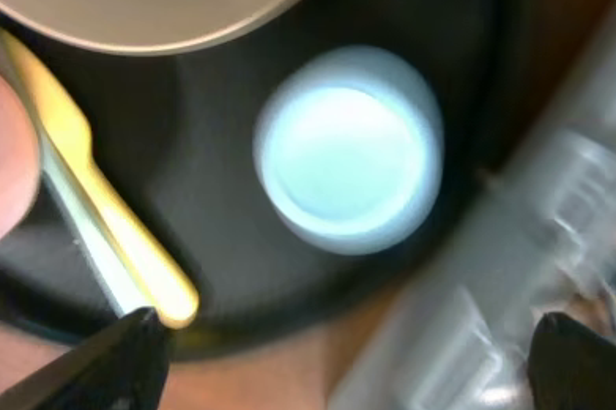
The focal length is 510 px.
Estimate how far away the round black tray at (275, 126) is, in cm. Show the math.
Physical size ≈ 21.8 cm
Endpoints: (119, 189), (524, 27)
Size in the image = sqrt((524 - 119)^2 + (189 - 27)^2) = 436 px
Depth = focal length * physical size / size in the image = 510 * 21.8 / 436 = 25.5 cm
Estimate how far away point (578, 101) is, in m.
0.196
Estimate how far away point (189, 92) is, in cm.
25.5
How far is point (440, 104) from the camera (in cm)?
24.6
